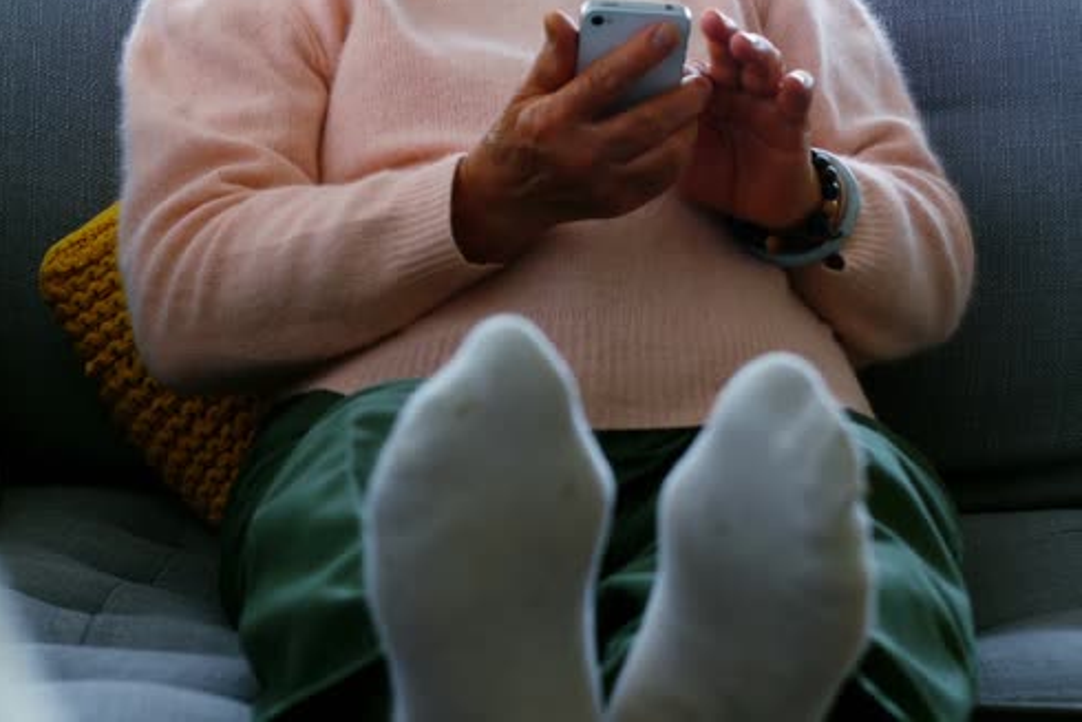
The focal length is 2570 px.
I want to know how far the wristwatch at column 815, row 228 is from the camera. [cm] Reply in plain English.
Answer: The camera sees the wristwatch at column 815, row 228 at a depth of 199.3 cm.
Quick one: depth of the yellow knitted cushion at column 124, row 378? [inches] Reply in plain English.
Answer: Measured from the camera, the yellow knitted cushion at column 124, row 378 is 85.9 in away.
